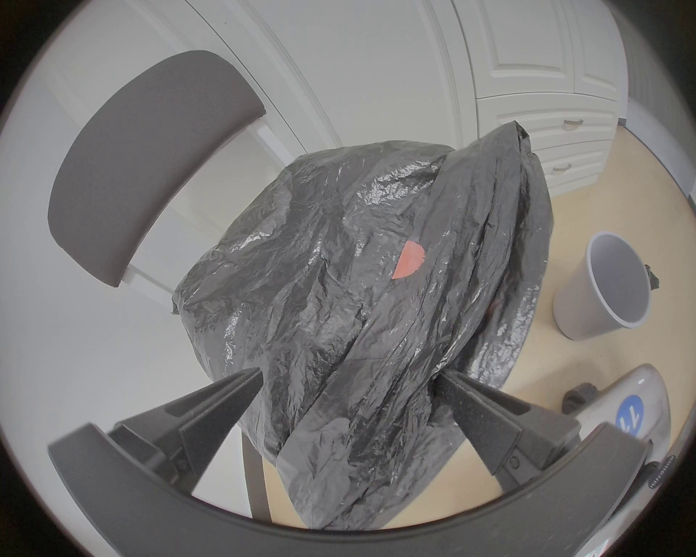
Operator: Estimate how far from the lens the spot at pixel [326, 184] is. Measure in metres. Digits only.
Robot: 0.227
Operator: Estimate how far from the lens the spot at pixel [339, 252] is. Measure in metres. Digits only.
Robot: 0.182
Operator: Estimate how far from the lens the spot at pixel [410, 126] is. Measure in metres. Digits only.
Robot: 0.324
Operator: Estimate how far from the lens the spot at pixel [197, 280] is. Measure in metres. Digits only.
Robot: 0.207
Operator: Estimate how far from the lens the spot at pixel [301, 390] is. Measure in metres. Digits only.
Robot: 0.118
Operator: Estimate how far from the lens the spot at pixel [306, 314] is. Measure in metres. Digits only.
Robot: 0.157
